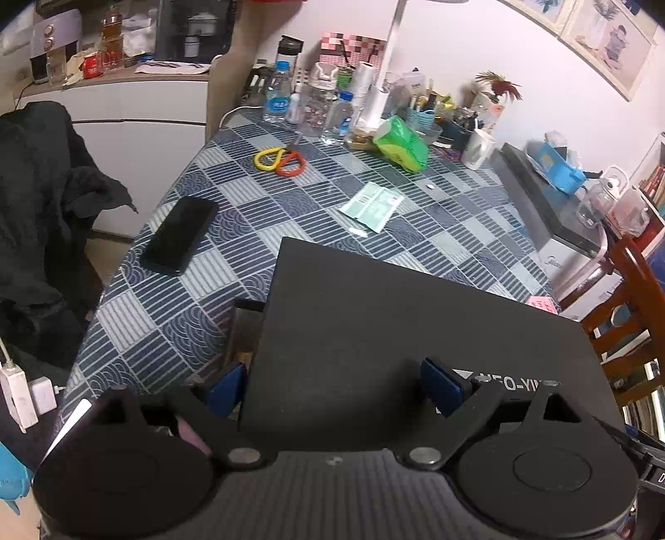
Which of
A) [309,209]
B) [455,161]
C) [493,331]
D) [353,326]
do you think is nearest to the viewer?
[353,326]

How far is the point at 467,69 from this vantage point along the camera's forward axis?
2.821 feet

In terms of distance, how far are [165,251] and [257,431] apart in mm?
386

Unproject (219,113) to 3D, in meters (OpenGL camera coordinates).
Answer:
(-0.351, 0.545, -0.791)

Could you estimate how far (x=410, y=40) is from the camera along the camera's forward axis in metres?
0.809

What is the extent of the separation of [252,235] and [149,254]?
0.168 m

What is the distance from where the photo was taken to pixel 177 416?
0.076 m

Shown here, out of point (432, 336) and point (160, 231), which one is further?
point (160, 231)

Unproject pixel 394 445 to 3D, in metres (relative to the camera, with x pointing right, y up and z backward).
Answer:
(0.026, -0.067, -0.120)

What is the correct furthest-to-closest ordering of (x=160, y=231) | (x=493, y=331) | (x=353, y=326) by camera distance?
(x=160, y=231) > (x=493, y=331) > (x=353, y=326)

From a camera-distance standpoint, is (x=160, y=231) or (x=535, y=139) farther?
(x=535, y=139)

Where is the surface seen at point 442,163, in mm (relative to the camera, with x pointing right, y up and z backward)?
(325, 380, -831)

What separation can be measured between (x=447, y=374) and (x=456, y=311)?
0.079m

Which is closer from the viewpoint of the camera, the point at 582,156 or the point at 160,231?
the point at 160,231

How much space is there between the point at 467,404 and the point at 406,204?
612mm

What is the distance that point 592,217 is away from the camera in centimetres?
77.3

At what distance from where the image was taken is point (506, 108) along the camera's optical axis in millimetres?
943

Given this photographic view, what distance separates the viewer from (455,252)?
0.588 meters

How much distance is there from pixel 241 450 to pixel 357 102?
0.826 m

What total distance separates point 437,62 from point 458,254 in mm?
822

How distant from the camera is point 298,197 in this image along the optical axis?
564mm

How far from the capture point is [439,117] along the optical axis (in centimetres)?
88.2

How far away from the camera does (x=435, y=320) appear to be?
17.5 cm
